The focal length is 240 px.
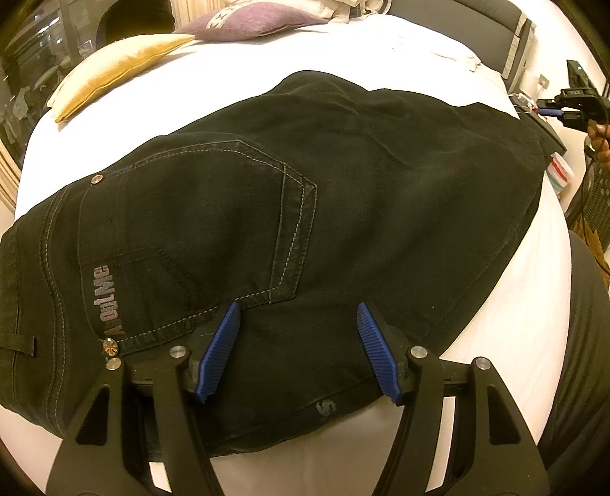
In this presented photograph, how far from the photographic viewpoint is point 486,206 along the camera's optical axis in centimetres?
15.2

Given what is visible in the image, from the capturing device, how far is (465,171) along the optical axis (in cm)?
16.0

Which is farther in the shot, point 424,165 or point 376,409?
point 424,165

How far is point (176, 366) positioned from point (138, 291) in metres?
0.06

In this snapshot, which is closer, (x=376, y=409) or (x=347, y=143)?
(x=376, y=409)

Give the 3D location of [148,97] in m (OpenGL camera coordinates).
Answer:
(-0.249, 0.246, -0.267)

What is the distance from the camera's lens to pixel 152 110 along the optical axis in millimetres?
238

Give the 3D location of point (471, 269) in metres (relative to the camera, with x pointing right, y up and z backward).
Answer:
(0.123, -0.016, -0.134)

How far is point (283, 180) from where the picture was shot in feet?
0.46

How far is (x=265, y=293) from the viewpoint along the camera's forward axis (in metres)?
0.13

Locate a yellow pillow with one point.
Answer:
[114, 64]

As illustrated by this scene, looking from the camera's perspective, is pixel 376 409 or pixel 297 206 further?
pixel 297 206

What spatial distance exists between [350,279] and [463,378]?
0.08 metres

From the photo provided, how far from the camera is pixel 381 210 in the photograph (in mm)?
143

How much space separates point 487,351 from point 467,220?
0.324 ft

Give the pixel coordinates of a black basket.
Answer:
(595,205)

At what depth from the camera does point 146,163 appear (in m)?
0.11

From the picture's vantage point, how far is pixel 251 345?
113 millimetres

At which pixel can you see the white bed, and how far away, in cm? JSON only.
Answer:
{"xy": [236, 68], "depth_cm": 31.2}

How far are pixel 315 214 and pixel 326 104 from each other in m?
0.10

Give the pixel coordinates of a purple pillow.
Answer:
[251, 18]
